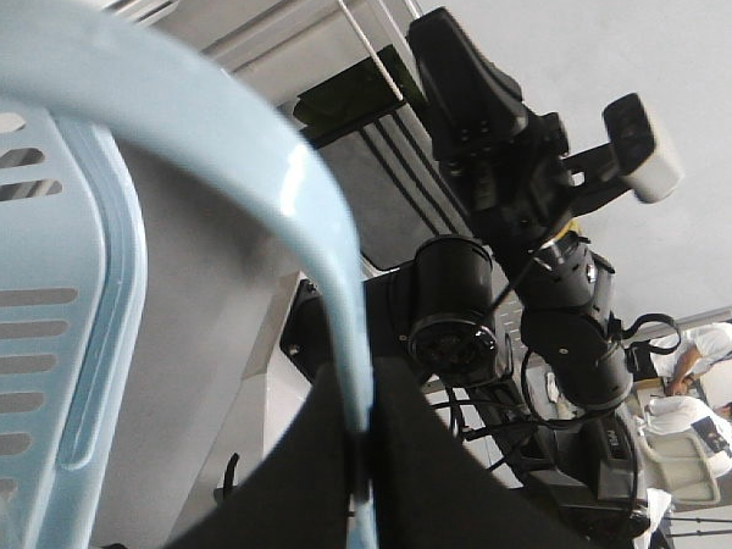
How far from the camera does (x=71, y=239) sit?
26.3 cm

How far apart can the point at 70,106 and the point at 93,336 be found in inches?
8.44

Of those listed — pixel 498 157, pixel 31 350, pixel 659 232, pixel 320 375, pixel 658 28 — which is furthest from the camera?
pixel 659 232

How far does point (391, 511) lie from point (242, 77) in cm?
120.6

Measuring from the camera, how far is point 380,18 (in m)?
0.997

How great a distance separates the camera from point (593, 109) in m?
1.069

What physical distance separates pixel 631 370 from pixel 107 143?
0.405 metres

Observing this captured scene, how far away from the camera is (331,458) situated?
82 mm

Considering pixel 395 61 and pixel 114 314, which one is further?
pixel 395 61

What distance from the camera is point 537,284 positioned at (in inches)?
15.49

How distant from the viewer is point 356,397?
0.330 feet

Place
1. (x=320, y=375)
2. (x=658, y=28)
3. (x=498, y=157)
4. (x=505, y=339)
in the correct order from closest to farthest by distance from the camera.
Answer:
(x=320, y=375), (x=498, y=157), (x=505, y=339), (x=658, y=28)

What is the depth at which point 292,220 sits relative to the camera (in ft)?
0.250

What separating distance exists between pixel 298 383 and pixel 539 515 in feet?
1.347

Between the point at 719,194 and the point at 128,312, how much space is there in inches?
48.23

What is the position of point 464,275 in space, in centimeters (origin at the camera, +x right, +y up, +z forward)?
(6.9, 0.0, 42.4)

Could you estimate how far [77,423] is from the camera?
239mm

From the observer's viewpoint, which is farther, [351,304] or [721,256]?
[721,256]

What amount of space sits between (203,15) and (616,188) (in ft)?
3.019

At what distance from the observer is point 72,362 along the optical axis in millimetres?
251

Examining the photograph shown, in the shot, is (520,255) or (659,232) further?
(659,232)

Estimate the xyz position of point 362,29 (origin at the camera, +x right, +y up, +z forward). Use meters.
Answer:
(-0.005, 0.441, 1.069)

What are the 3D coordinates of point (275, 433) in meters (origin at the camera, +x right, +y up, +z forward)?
(-0.063, -0.110, 0.422)
